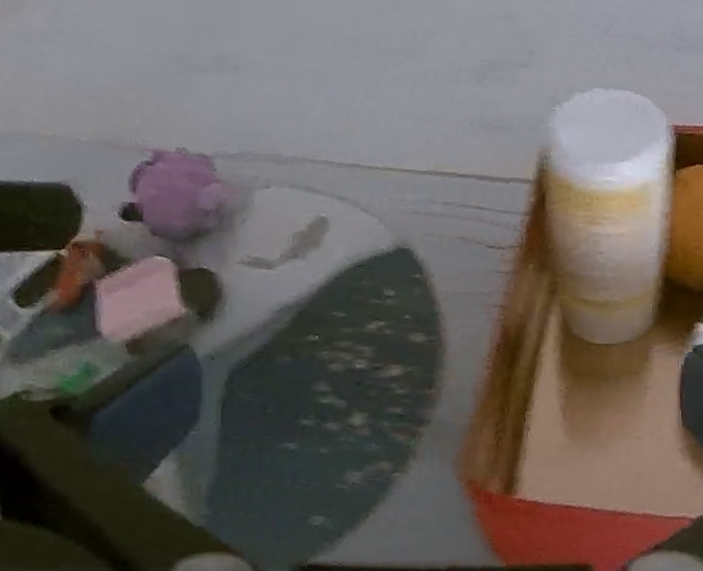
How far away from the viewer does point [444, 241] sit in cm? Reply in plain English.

Somewhere near 39.1 centimeters.

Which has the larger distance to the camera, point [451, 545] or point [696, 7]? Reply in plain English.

That's point [696, 7].

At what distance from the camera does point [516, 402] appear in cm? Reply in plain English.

Approximately 30.7 centimeters.

